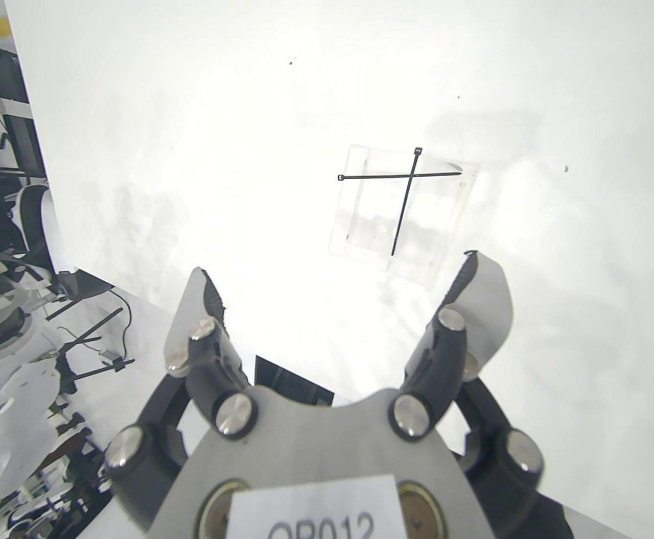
I'd like the distance from the camera to the table at (x=204, y=127).
A: 277 mm
B: 429 mm
A
What depth would a depth sensor at the camera report for the spot at pixel (x=597, y=21)?
A: 90 mm
B: 141 mm
B
Give me the direct distance from the table at (x=204, y=127) to the spot at pixel (x=575, y=102).
A: 224 mm
B: 345 mm
B
Find the depth of the spot at pixel (x=513, y=135).
A: 304 mm
B: 968 mm
C: 543 mm
D: 171 mm
D
